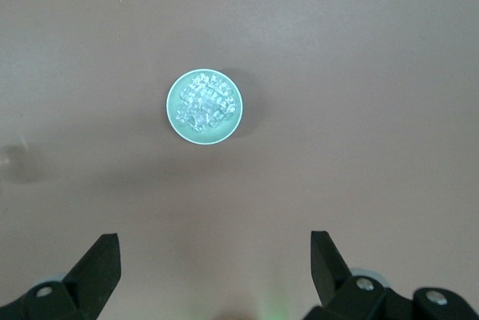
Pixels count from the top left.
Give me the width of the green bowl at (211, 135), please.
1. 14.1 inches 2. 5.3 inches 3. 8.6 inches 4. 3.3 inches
2
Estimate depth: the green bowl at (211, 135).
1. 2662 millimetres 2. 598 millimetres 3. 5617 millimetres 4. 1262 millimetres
2
